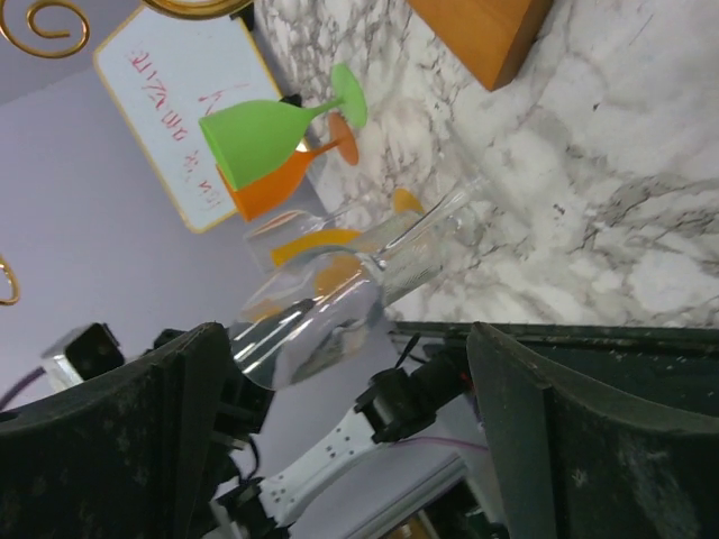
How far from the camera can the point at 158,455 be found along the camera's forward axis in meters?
0.098

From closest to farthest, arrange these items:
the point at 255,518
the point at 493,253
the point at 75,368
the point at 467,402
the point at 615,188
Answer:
the point at 615,188 < the point at 75,368 < the point at 493,253 < the point at 255,518 < the point at 467,402

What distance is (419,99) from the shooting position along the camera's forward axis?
1.262 ft

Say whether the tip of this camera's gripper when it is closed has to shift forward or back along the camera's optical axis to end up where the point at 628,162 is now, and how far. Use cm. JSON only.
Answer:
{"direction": "forward", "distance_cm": 8.8}

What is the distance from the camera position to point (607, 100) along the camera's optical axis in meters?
0.230

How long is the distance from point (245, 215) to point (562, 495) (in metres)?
0.506

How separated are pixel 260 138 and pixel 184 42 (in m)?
0.369

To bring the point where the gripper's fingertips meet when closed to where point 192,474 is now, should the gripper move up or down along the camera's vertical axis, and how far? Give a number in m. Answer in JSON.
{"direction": "down", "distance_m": 0.034}

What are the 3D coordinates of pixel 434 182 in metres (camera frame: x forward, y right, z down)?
(0.436, 0.071, -0.089)

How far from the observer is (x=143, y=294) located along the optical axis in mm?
831

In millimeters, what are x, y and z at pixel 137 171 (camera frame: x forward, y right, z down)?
(846, -436, -197)

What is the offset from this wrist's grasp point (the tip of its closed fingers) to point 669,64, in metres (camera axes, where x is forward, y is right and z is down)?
(0.046, 0.143, -0.113)

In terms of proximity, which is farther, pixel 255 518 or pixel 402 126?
pixel 255 518

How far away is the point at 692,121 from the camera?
0.198 meters

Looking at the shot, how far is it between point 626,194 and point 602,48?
3.16 inches

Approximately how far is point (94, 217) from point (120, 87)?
0.809ft

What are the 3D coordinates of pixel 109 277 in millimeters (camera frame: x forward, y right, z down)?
(822, -477, 10)

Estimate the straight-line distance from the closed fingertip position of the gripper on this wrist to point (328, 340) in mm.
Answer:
108

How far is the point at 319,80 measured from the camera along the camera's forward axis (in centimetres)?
56.5

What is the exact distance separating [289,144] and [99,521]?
0.440 metres

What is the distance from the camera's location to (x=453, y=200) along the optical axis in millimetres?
413

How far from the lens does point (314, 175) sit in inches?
32.47

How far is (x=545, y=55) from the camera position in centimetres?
24.9

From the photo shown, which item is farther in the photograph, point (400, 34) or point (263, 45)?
point (263, 45)

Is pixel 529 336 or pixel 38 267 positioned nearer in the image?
pixel 529 336

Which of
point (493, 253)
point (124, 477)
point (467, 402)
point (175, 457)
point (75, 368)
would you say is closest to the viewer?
point (124, 477)

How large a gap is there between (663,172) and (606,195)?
0.132 ft
